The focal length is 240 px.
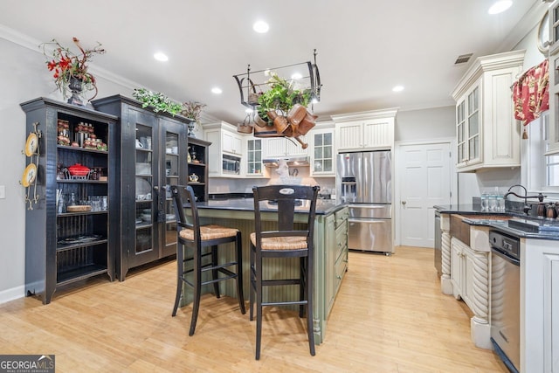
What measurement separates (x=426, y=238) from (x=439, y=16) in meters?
3.69

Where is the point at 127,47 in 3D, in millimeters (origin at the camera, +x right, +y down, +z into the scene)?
(-1711, -1559, 2713)

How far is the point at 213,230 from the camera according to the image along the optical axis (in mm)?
2115

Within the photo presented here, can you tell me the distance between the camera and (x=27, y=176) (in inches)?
93.8

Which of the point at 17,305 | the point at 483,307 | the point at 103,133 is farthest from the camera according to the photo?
the point at 103,133

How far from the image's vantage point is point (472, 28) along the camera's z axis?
2.40m

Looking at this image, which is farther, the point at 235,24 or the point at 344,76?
the point at 344,76

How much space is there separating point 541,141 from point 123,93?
503 centimetres

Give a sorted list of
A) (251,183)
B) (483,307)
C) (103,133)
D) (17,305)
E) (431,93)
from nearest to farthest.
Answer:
(483,307), (17,305), (103,133), (431,93), (251,183)

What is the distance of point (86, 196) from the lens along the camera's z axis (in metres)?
3.00

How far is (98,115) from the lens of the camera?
2.77 metres

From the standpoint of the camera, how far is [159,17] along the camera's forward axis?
223 cm

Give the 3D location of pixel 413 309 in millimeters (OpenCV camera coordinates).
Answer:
(1264, 1161, 2277)

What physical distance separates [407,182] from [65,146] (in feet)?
17.1

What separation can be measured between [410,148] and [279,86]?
3.56 m

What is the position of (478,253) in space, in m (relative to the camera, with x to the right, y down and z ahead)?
(1.45, 0.49, 1.77)

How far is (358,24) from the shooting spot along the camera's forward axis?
2338mm

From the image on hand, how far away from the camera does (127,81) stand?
3.54 metres

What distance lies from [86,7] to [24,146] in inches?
62.0

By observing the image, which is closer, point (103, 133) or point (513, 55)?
point (513, 55)

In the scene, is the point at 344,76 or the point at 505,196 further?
the point at 344,76

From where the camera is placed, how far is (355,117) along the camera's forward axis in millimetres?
4516

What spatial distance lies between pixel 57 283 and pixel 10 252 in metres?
0.57
